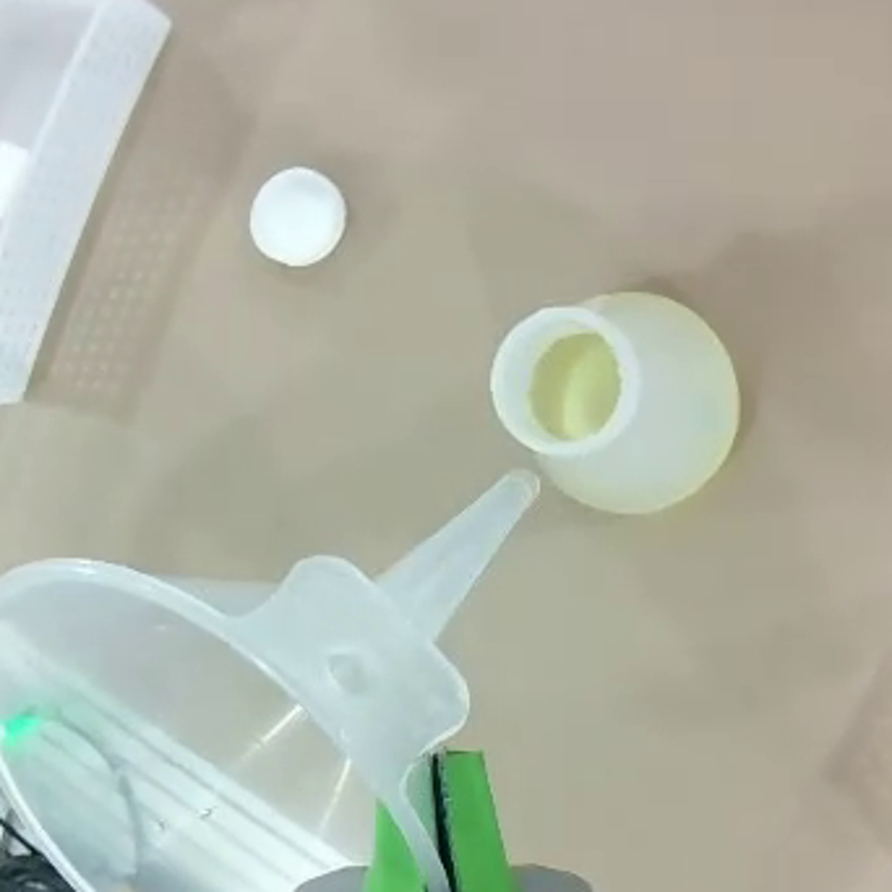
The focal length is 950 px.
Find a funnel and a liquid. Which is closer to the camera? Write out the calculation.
Funnel: pixel (196, 739), depth ≈ 16.7 cm
Liquid: pixel (580, 387), depth ≈ 30.1 cm
Comparison: 16.7 < 30.1
Answer: funnel
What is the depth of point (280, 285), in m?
0.505
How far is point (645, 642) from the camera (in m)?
0.458
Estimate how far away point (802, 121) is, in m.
0.396
